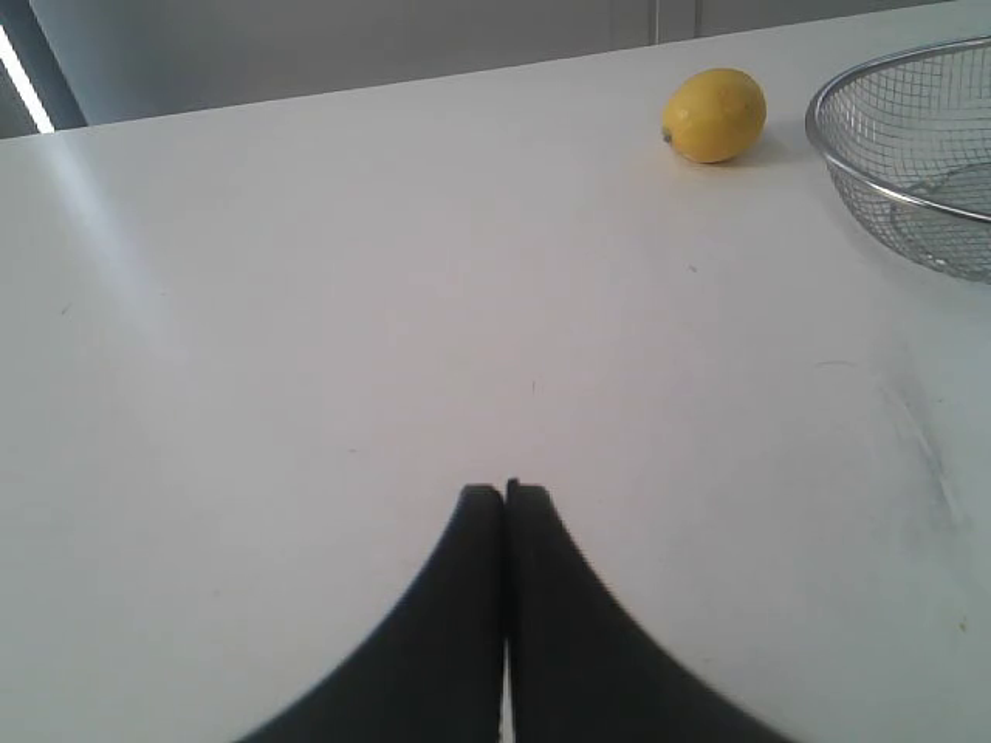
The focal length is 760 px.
1. Horizontally in the photo, is the path from the basket at (914, 203) to the lemon at (716, 116) to the right or to the left? Format: JSON
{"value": "left"}
2. would the gripper's fingertips end up short of the basket at (914, 203) after going 0.4 m forward? Format: JSON
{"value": false}
